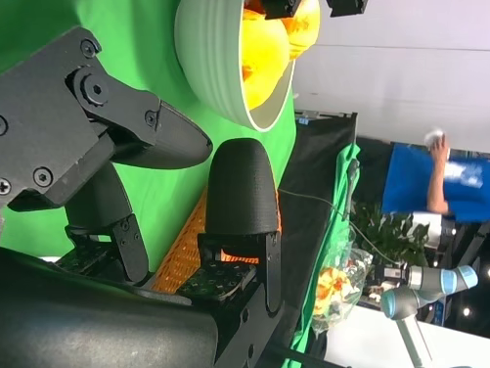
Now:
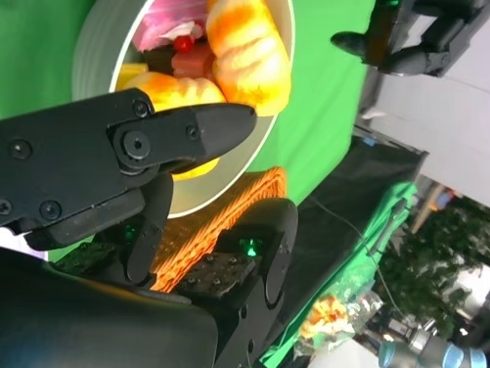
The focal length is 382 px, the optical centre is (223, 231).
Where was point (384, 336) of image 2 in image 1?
[384, 286]
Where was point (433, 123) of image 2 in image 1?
[344, 89]
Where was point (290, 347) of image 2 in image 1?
[309, 329]
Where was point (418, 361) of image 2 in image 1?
[419, 296]
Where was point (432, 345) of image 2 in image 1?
[428, 275]
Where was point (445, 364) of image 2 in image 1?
[444, 288]
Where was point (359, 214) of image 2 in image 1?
[322, 187]
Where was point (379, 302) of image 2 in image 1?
[369, 257]
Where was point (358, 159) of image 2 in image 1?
[301, 139]
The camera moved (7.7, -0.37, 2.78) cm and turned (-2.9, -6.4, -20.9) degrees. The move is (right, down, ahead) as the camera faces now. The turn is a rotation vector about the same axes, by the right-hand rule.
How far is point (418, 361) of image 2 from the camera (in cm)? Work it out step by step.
Match in image 1: (419, 296)
Lens distortion: small
Corrected for the turn = (419, 296) rotated by (2.9, 6.4, 20.9) degrees = (437, 357)
Disparity in x = 437 − 418 = 19 px
Pixels from centre = 437 − 223 = 214 px
Depth = (focal length × move right − pixels from centre × move ahead) / disparity = (382 × 7.7 − 214 × 2.78) / 19 = (2941.4 − 594.92) / 19 = 2346.48 / 19 = 123.5 cm
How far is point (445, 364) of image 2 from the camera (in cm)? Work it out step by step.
Match in image 1: (444, 288)
Lens distortion: small
Corrected for the turn = (444, 288) rotated by (2.9, 6.4, 20.9) degrees = (466, 359)
Disparity in x = 466 − 445 = 21 px
Pixels from centre = 466 − 223 = 243 px
Depth = (focal length × move right − pixels from centre × move ahead) / disparity = (382 × 7.7 − 243 × 2.78) / 21 = (2941.4 − 675.54) / 21 = 2265.86 / 21 = 107.9 cm
